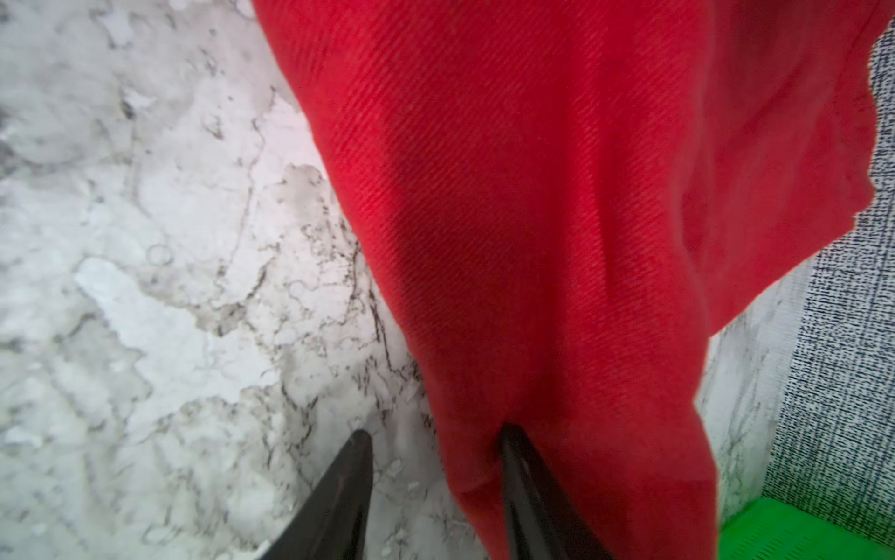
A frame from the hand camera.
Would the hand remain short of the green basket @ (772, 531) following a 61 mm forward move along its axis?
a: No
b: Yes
b
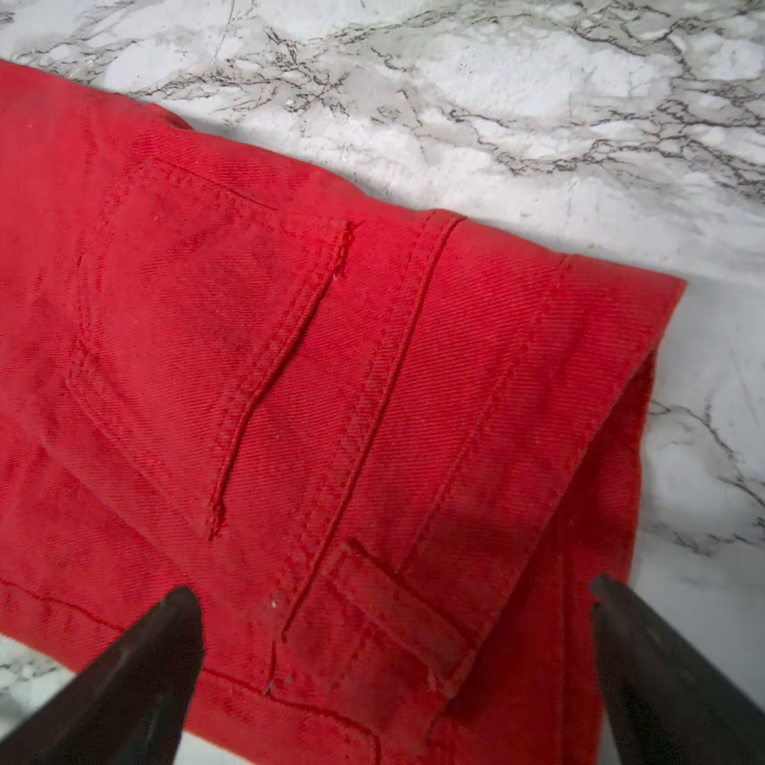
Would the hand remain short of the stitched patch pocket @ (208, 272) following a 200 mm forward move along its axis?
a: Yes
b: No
b
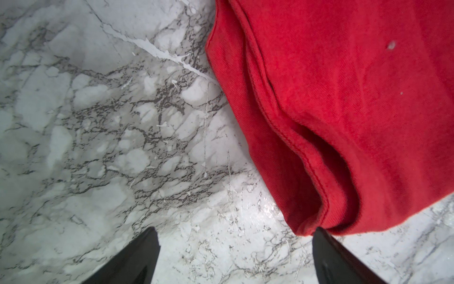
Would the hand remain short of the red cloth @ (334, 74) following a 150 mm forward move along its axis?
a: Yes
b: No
b
